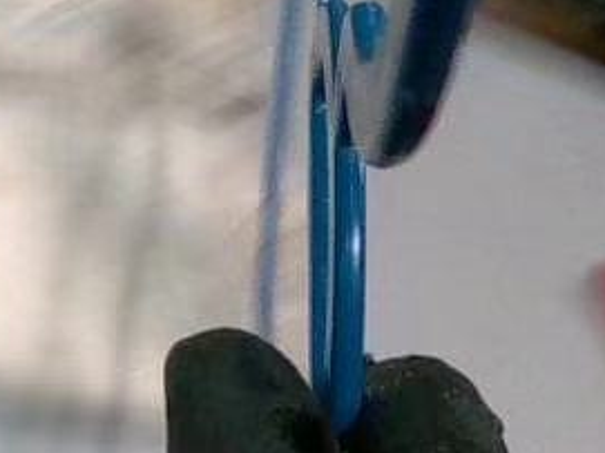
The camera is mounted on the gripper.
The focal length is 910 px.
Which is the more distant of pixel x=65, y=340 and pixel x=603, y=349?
Pixel x=603, y=349.
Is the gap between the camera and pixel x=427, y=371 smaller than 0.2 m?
Yep.
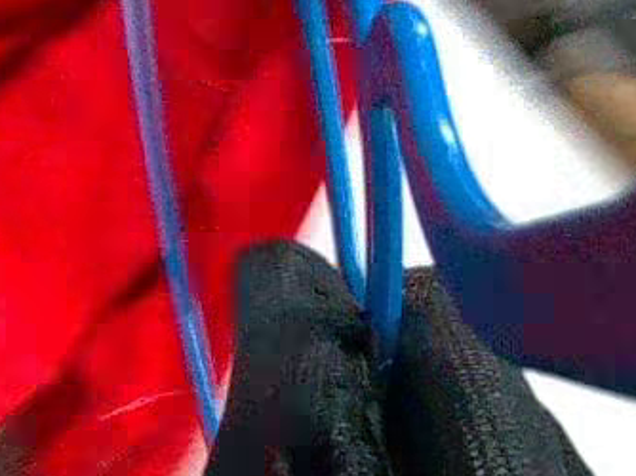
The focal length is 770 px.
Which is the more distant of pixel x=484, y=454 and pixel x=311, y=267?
Pixel x=311, y=267.
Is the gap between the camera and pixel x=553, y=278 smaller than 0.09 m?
Yep.
